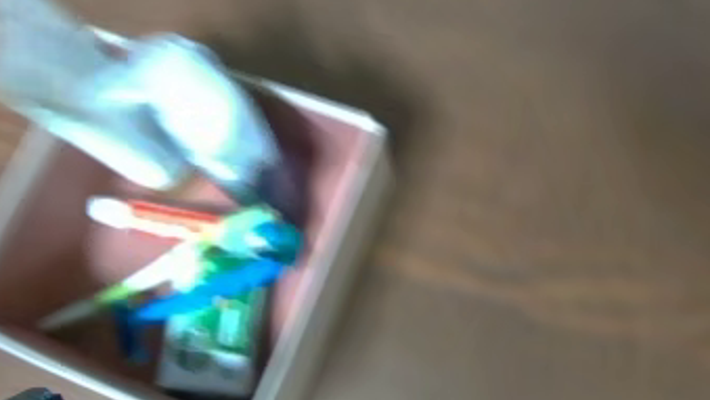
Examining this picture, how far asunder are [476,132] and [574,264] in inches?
4.42

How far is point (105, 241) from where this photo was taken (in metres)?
0.48

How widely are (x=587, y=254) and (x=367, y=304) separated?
14.7cm

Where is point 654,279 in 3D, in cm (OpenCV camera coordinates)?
(19.2, 5.1, 42.5)

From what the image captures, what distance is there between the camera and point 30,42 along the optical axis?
12.73 inches

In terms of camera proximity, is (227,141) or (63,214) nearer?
(227,141)

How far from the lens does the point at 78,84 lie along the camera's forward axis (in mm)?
343

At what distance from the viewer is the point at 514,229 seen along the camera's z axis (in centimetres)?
44.7

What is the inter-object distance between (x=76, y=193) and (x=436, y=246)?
24.1cm

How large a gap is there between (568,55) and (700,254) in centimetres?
16.4

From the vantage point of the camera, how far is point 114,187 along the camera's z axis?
19.48 inches

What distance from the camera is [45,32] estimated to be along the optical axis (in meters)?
0.33

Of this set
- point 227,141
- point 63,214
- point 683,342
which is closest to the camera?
point 227,141

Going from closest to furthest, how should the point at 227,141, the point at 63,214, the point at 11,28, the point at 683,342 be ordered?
1. the point at 11,28
2. the point at 227,141
3. the point at 683,342
4. the point at 63,214

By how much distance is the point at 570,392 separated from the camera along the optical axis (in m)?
0.41

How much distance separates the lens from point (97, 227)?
1.602 ft

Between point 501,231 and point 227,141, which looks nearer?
point 227,141

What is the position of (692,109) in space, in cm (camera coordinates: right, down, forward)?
(23.2, -6.2, 45.4)

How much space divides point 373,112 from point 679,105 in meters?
0.21

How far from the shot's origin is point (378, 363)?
17.11 inches

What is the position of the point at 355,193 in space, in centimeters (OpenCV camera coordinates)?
(0.1, -0.3, 38.4)

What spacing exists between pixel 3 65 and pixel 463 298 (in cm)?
28.9
